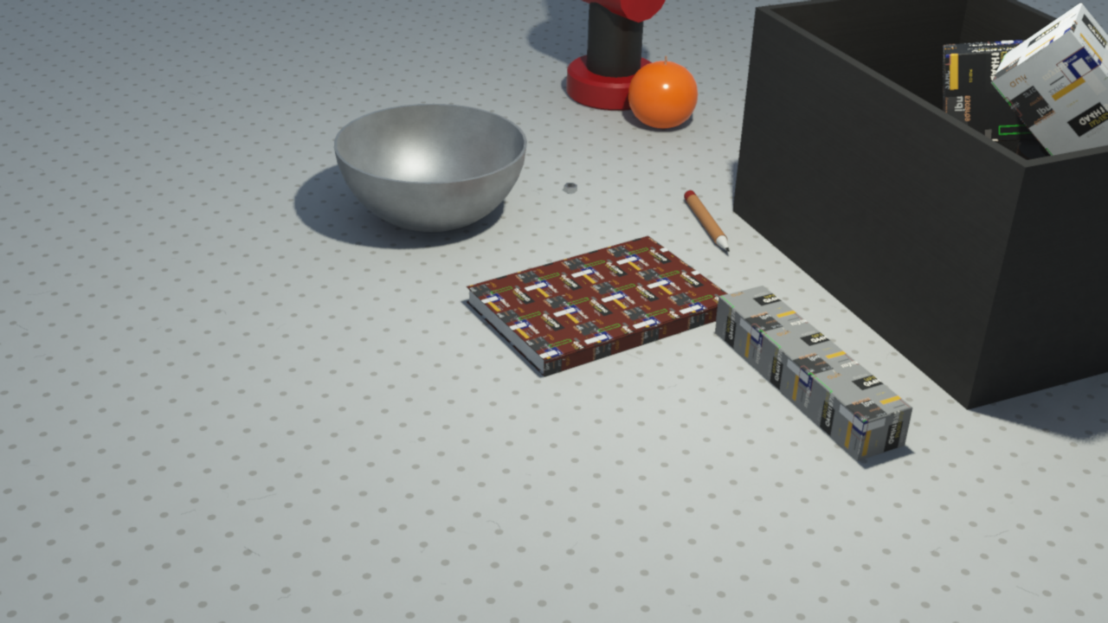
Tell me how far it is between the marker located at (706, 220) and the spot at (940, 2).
My estimate is 0.33 m.

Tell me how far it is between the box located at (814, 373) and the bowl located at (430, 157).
My estimate is 0.53 m.

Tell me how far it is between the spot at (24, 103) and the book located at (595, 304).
My estimate is 0.81 m.

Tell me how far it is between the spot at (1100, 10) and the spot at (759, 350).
My estimate is 1.19 m.

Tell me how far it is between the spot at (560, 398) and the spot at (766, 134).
My estimate is 0.38 m.

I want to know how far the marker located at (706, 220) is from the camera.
I'd estimate 1.32 m.

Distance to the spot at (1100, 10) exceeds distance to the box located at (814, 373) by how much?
My estimate is 0.92 m.

